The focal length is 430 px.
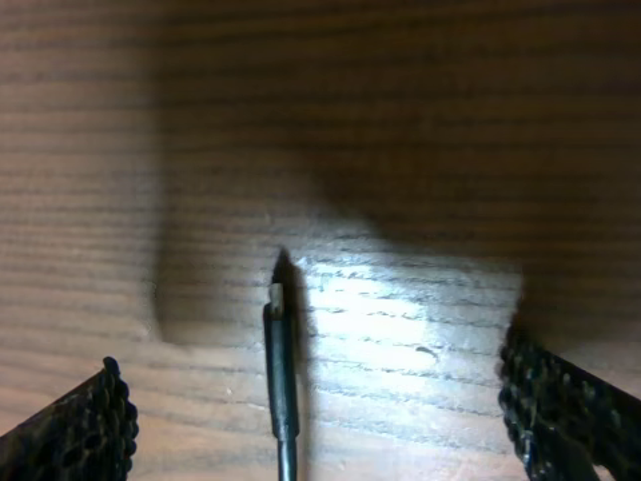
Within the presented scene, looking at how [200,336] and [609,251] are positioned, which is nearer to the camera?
[609,251]

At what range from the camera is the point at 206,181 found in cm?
8.7

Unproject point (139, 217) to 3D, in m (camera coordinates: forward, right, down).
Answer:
(0.093, -0.040, -0.005)

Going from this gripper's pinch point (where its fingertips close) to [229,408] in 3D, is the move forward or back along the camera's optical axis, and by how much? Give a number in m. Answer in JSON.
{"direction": "forward", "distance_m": 0.018}

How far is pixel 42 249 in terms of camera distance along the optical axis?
10.1 centimetres

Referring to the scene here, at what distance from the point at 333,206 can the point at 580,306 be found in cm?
5.2

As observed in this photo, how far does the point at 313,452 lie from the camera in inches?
4.54

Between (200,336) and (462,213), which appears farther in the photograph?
(200,336)

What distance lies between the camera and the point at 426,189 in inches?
3.20

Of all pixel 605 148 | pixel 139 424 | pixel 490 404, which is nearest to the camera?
pixel 605 148

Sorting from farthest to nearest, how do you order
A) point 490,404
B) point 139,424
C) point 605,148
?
1. point 139,424
2. point 490,404
3. point 605,148

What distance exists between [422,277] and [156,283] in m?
0.060

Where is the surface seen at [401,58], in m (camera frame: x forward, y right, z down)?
(0.073, 0.013, -0.030)

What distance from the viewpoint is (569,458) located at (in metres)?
0.065

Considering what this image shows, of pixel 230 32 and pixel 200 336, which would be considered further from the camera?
pixel 200 336

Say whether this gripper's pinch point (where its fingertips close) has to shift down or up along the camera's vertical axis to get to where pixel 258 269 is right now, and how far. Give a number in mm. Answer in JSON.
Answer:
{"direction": "up", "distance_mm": 28}

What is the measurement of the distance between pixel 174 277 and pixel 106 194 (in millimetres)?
23

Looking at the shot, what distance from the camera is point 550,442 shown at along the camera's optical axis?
72 mm

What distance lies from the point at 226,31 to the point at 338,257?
47 mm

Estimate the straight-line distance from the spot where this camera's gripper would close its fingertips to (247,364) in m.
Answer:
0.018

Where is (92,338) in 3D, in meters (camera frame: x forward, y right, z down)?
(0.111, -0.060, 0.026)

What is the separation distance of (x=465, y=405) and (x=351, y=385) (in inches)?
1.04

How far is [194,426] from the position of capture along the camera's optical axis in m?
0.119

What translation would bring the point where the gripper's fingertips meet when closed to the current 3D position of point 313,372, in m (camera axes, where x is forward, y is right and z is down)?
(0.009, 0.002, -0.003)

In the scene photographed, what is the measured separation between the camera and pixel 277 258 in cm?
9.2

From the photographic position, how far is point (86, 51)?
7.9cm

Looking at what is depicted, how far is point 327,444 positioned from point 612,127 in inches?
3.73
